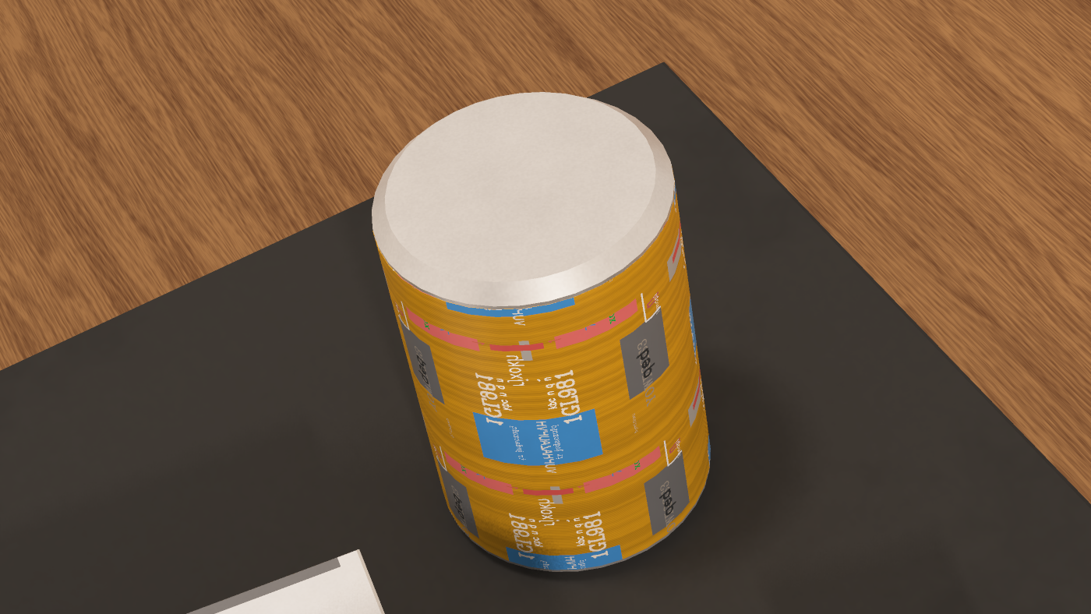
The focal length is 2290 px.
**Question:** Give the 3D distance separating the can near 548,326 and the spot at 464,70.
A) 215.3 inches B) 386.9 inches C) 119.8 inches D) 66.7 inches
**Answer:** D

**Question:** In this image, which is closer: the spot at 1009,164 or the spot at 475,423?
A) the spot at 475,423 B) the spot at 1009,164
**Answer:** A

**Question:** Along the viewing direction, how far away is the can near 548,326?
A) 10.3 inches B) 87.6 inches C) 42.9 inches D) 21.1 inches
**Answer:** D

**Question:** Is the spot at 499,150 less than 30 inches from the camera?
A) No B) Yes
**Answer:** B

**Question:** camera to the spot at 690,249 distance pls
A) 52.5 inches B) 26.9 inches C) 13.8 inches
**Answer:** B

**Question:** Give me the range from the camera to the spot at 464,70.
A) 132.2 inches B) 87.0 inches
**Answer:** B

